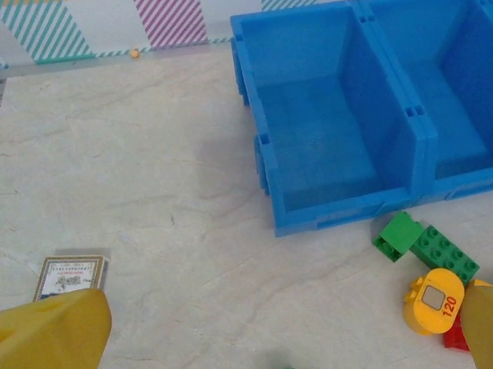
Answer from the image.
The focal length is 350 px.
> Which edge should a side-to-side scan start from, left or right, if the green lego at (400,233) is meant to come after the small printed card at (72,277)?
left
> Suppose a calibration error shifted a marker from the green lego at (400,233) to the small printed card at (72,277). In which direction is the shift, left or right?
left
